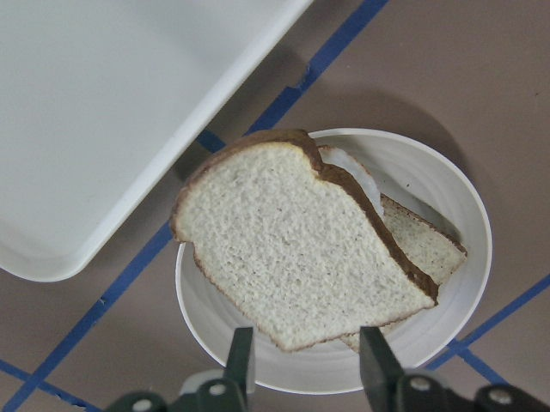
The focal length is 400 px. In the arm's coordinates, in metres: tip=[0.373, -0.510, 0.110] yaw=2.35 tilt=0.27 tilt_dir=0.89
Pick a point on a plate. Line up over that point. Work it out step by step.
Plate: pixel (409, 172)
Going straight down, the gripper lands at: (294, 272)
Offset right in the image: about 0.072 m
Offset up in the image: about 0.041 m
Image right, in the arm's axes = (cos(yaw), sin(yaw)) = (cos(2.35), sin(2.35)) = (-0.703, 0.711)
Image up, in the arm's axes = (-sin(yaw), cos(yaw)) = (-0.711, -0.703)
Move = offset right * image right + offset up * image up = 0.072 * (-0.703, 0.711) + 0.041 * (-0.711, -0.703) = (-0.080, 0.022) m
Goal = tip + move = (0.373, -0.510) + (-0.080, 0.022) = (0.293, -0.488) m
Length of the move = sqrt((-0.080)^2 + 0.022^2) = 0.083 m
Lined up already (within 0.02 m)? 0.083 >= 0.02, so no
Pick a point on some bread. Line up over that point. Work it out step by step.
Bread: pixel (287, 233)
Going straight down, the gripper lands at: (294, 272)
Offset right in the image: about -0.004 m
Offset up in the image: about 0.023 m
Image right, in the arm's axes = (cos(yaw), sin(yaw)) = (cos(2.35), sin(2.35)) = (-0.703, 0.711)
Image up, in the arm's axes = (-sin(yaw), cos(yaw)) = (-0.711, -0.703)
Move = offset right * image right + offset up * image up = -0.004 * (-0.703, 0.711) + 0.023 * (-0.711, -0.703) = (-0.014, -0.019) m
Goal = tip + move = (0.373, -0.510) + (-0.014, -0.019) = (0.359, -0.529) m
Length of the move = sqrt((-0.014)^2 + (-0.019)^2) = 0.024 m
Lined up already (within 0.02 m)? 0.024 >= 0.02, so no
